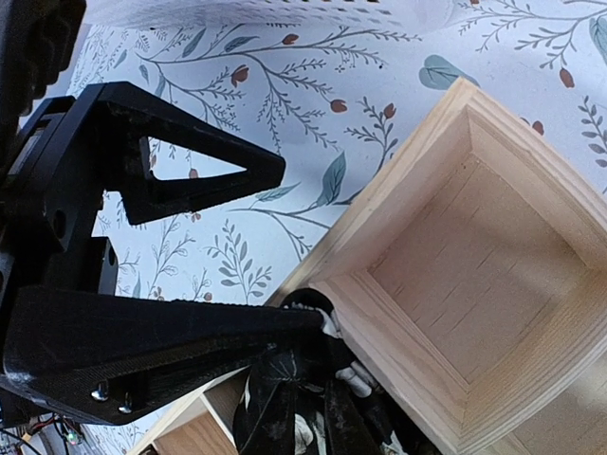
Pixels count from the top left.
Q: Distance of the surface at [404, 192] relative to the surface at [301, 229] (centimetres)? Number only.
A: 7.7
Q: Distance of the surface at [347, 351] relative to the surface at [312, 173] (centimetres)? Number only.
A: 9.8
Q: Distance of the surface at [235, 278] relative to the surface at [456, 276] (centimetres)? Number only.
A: 12.2
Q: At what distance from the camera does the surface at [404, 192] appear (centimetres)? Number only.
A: 9.8
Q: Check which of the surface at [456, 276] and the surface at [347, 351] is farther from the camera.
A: surface at [456, 276]
